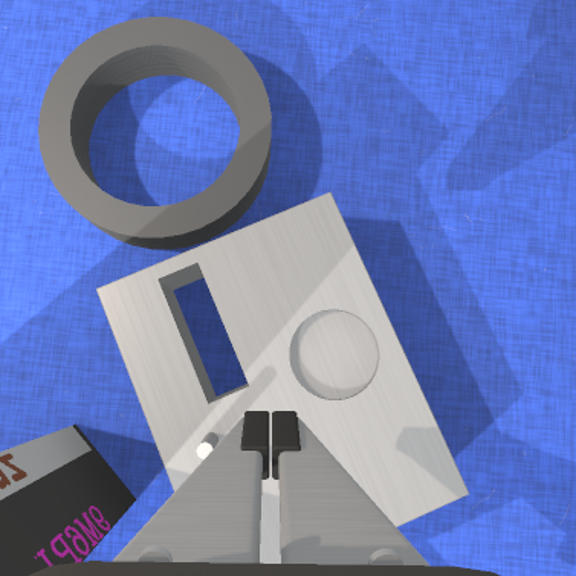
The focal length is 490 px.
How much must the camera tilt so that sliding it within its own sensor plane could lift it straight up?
81 deg
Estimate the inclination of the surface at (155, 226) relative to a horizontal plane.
0 deg
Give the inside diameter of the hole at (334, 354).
3.6 centimetres
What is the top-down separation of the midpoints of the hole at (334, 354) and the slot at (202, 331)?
5.3 centimetres
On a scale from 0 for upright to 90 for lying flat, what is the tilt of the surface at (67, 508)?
0 deg
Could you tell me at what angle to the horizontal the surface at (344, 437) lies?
0 deg
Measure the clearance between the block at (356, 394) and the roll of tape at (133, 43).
1.0 centimetres
